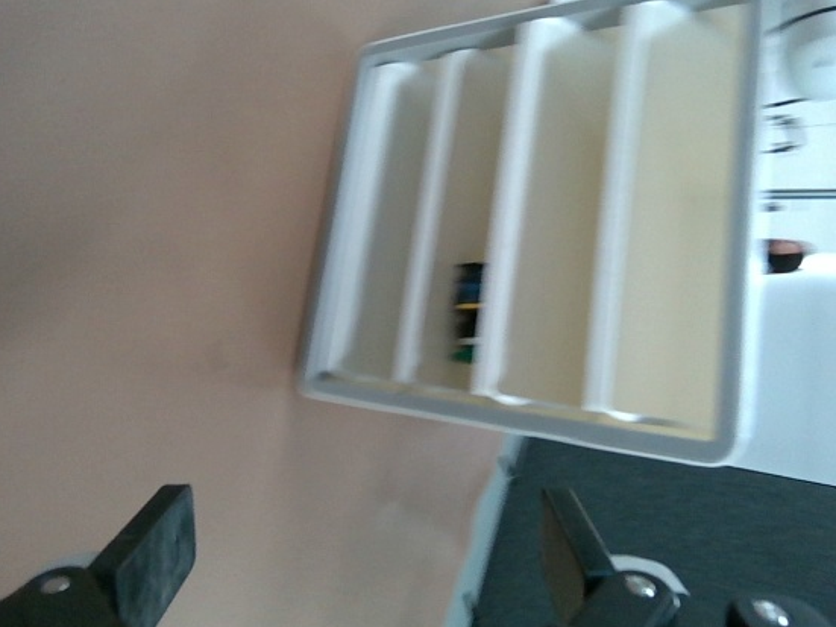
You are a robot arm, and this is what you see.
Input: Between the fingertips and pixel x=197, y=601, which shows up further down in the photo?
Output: Pixel x=197, y=601.
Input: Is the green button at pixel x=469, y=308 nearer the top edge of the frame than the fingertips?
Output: Yes.
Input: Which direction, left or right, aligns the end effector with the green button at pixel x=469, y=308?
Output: Right.
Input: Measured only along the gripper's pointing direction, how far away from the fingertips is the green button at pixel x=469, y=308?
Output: 296 mm.
